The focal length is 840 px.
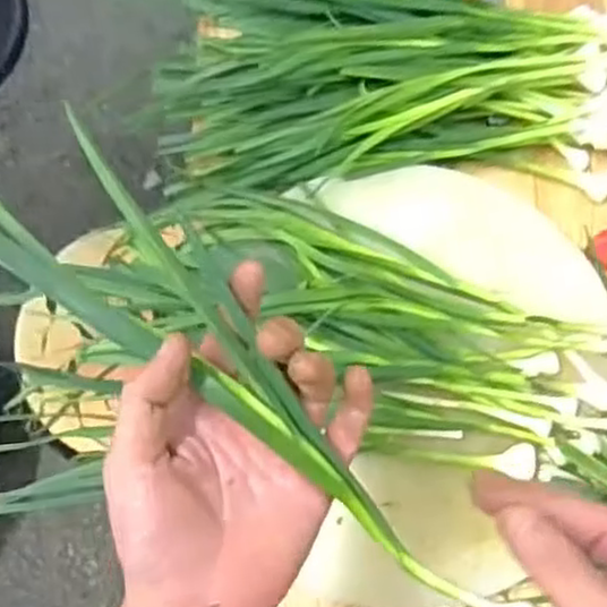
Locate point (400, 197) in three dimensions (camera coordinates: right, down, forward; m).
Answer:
(0.086, -0.092, 0.741)

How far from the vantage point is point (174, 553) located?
0.350m

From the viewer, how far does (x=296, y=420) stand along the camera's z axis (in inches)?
15.14

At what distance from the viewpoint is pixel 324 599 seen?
66.0 centimetres

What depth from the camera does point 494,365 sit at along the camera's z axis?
66.6 centimetres

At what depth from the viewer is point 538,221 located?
28.29 inches

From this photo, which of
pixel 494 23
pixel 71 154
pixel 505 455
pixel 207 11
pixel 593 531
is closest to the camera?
pixel 593 531

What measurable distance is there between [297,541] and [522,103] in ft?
1.674

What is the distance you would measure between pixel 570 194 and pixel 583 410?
0.213 metres

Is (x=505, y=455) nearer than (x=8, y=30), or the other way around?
(x=505, y=455)

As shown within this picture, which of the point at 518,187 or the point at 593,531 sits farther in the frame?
the point at 518,187

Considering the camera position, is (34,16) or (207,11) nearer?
(207,11)

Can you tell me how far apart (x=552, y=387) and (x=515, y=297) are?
107 millimetres

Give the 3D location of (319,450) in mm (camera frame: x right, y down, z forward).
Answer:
(8, 68, 385)

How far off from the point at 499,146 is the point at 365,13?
0.163 m

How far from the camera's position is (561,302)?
711 millimetres

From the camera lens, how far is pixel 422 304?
680mm

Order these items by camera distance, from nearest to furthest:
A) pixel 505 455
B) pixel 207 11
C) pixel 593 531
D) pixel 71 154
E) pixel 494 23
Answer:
1. pixel 593 531
2. pixel 505 455
3. pixel 494 23
4. pixel 207 11
5. pixel 71 154

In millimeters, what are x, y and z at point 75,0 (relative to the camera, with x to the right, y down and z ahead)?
(-433, -575, 1674)

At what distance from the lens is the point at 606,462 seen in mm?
629

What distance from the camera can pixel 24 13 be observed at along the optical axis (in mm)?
1727

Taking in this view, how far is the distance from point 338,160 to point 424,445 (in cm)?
24.7

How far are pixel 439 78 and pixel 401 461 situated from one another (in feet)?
1.063
